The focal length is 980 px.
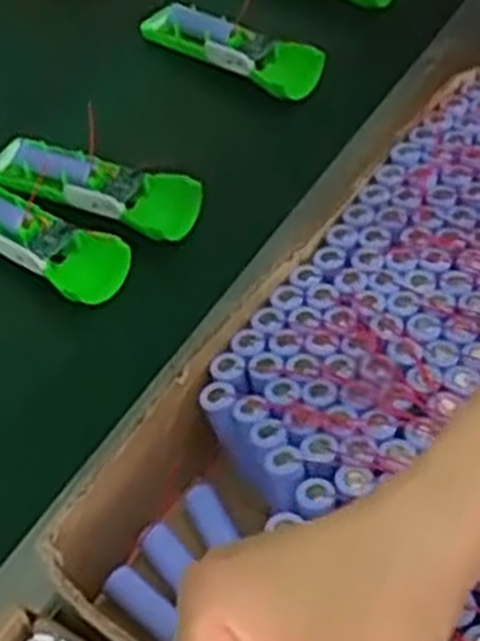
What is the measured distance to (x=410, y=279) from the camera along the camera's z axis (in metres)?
0.524

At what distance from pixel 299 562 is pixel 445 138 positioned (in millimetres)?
357

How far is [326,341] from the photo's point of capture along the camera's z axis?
0.502 m

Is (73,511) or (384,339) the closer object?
(73,511)

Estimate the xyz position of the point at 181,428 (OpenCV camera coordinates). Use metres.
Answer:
(-0.029, 0.053, 0.480)

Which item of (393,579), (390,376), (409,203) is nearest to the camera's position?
(393,579)

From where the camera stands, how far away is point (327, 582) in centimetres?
29.7

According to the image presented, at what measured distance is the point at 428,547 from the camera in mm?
301

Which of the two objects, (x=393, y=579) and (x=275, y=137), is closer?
(x=393, y=579)

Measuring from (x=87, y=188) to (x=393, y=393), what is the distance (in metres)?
0.280

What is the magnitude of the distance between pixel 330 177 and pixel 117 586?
1.110 feet

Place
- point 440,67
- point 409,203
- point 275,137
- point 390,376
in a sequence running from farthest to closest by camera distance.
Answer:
point 275,137, point 440,67, point 409,203, point 390,376

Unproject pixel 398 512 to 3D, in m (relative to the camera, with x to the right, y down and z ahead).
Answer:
(0.049, 0.060, 0.302)

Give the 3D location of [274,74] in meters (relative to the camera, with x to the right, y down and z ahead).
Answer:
(0.025, -0.182, 0.725)

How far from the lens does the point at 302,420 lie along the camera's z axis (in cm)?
47.0

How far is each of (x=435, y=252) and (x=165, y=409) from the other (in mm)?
175

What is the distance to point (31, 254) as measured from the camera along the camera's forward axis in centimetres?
62.3

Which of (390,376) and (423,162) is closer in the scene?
(390,376)

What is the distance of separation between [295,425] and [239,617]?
18.1 cm

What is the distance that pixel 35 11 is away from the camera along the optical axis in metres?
0.819

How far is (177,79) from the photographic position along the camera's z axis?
804 mm

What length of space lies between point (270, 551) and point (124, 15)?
65.1 centimetres

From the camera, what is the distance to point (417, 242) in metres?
0.541
